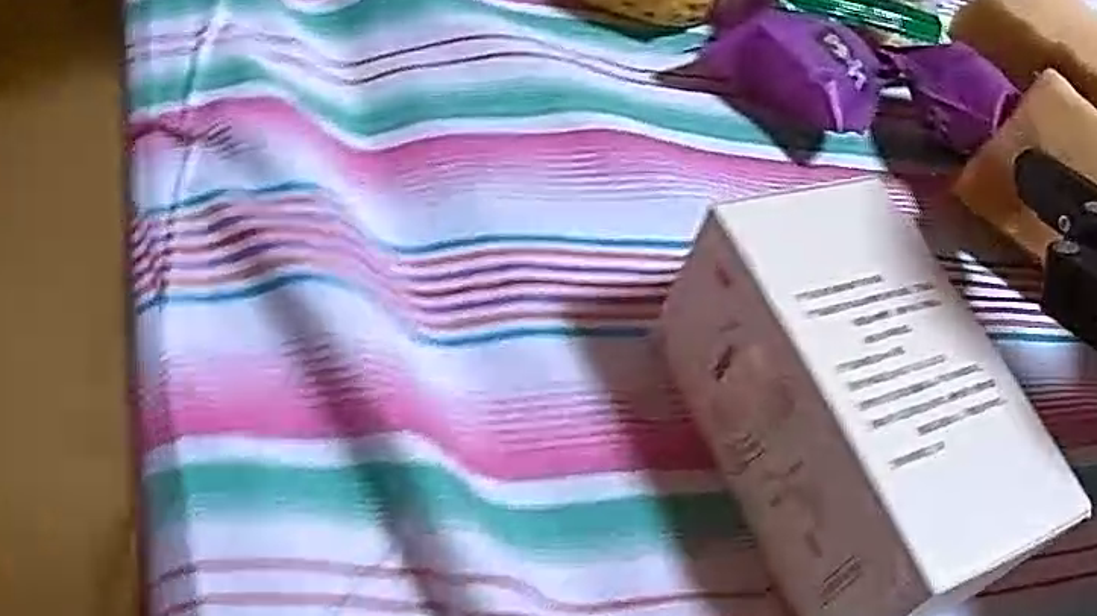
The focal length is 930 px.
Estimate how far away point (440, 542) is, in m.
0.197
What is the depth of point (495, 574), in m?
0.195
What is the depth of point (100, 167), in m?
0.240
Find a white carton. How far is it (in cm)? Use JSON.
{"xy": [886, 457], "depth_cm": 17.6}
